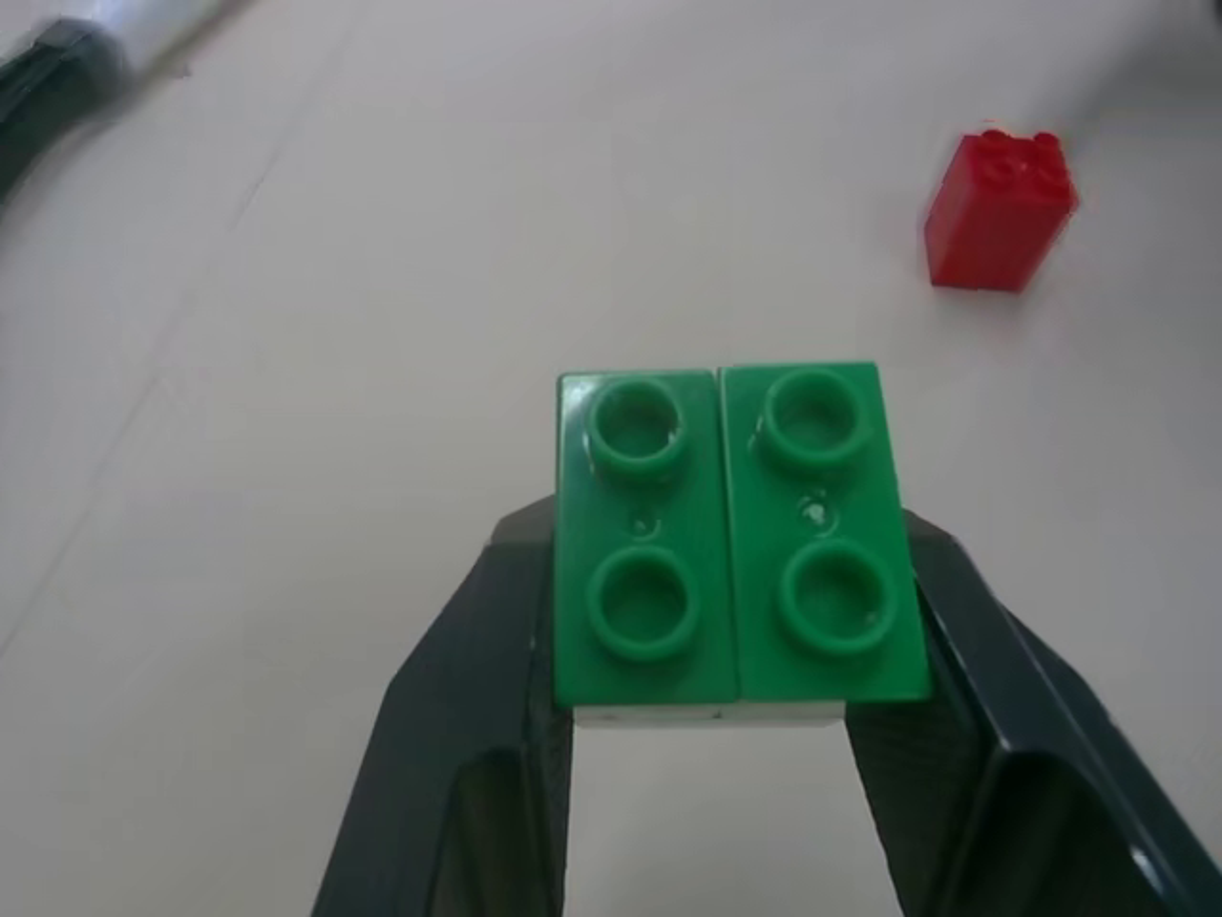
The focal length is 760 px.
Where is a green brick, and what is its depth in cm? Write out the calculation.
Position in the image: (642, 621)
Edge pixels: (640, 374), (645, 704)
Size in pixels = sqrt((645 - 640)^2 + (704 - 374)^2) = 330 px
Physical size ≈ 3.0 cm
Depth = focal length * physical size / size in pixels = 760 * 3.0 / 330 = 6.9 cm
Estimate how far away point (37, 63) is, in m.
0.284
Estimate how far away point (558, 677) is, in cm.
6.8
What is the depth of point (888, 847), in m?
0.077
